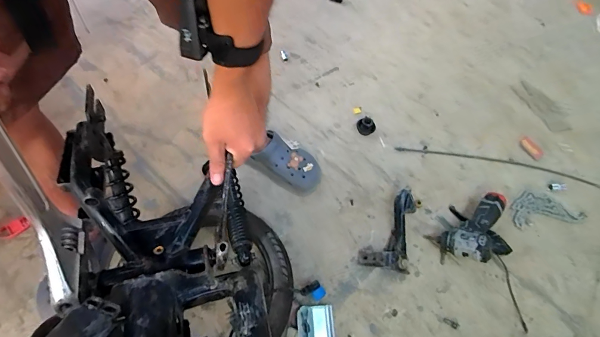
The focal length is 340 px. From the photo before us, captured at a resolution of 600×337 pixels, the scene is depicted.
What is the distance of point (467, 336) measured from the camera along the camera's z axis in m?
0.756

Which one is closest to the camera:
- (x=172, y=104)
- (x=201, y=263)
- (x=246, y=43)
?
(x=246, y=43)

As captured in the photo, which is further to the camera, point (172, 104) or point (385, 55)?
point (385, 55)

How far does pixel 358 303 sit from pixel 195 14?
2.191 feet

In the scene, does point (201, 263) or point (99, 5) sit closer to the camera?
point (201, 263)

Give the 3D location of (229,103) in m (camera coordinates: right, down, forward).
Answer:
(-0.084, -0.078, 0.411)

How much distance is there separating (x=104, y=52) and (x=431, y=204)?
1075 mm

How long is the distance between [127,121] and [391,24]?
3.170 feet

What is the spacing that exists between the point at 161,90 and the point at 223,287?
0.808 meters

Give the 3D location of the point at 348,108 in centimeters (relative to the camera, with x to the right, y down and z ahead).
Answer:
(14.8, -18.3, 104.7)

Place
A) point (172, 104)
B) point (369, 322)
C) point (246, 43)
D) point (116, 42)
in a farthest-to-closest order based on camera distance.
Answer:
1. point (116, 42)
2. point (172, 104)
3. point (369, 322)
4. point (246, 43)

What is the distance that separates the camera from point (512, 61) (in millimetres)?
1195

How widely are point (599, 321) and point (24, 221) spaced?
4.376ft

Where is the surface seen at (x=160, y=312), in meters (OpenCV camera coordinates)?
(-0.132, 0.136, 0.329)

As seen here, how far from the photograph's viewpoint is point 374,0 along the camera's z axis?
1332 mm

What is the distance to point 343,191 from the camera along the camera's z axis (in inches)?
35.79

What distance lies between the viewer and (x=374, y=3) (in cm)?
132.8

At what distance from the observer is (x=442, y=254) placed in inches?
32.76

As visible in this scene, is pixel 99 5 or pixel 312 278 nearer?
pixel 312 278

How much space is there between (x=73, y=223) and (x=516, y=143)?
1.119 m

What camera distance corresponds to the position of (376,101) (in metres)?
1.071

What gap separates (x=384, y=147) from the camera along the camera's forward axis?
989 millimetres

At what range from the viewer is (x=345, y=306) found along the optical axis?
2.533 ft
